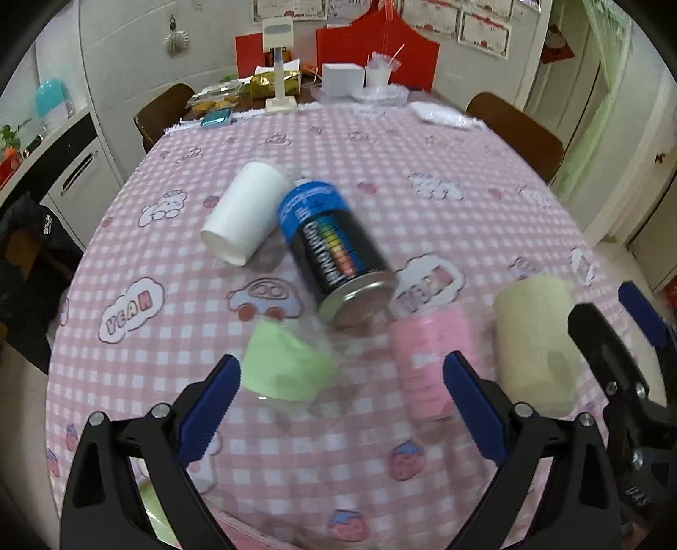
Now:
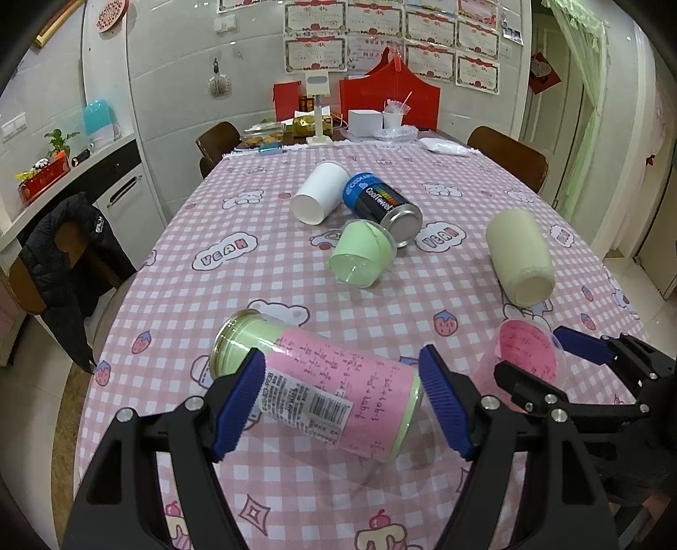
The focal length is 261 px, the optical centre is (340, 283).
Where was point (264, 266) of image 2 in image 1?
[169, 348]
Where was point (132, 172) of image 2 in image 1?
[87, 150]
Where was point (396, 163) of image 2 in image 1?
[375, 139]
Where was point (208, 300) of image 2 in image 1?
[115, 396]
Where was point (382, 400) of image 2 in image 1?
out of view
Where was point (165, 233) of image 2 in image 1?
[78, 271]
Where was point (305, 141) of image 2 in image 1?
[264, 104]
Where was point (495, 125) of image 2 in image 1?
[499, 91]
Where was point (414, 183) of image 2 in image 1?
[397, 175]
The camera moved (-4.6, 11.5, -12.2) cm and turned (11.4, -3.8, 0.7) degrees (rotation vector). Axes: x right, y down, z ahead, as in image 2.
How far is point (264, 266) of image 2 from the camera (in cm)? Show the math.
Same point in image 1: (169, 348)
Lens distortion: too large to triangulate
Estimated depth ≈ 30.3 cm
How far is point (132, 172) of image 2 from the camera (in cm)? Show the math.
Same point in image 1: (87, 150)
Lens distortion: too large to triangulate
Estimated depth ≈ 92.0 cm
